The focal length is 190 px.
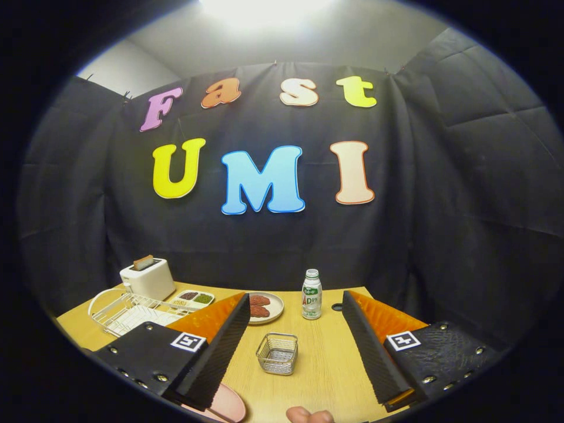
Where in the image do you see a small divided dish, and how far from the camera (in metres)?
[195, 299], 0.602 metres

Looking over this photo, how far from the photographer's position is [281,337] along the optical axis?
1.388ft

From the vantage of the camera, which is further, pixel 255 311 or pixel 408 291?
pixel 408 291

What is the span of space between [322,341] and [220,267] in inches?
21.32

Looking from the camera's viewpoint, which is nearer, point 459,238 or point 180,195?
point 459,238

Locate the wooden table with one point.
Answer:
(324,370)

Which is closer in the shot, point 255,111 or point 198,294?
point 198,294

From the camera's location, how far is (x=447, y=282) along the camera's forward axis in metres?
0.455

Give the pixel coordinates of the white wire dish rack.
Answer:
[120, 311]

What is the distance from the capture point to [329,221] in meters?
0.724

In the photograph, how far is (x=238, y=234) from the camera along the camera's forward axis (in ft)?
2.499

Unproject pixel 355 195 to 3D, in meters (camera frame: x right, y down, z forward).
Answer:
(0.285, -0.075, 0.714)

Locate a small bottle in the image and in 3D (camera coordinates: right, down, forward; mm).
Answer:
[311, 294], at (79, 264, 487)

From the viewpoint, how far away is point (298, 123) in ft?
2.414

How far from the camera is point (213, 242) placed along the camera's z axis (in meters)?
0.770

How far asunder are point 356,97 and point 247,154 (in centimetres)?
60.0

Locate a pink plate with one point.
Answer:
(228,403)

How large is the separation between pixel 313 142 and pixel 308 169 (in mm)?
136

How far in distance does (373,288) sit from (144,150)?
140.1 centimetres

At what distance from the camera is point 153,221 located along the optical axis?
78.8 cm

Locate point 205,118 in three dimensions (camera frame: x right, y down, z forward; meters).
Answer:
(-0.373, -0.510, 0.769)

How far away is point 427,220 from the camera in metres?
0.620

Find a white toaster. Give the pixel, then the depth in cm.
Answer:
(147,279), 51.8 cm
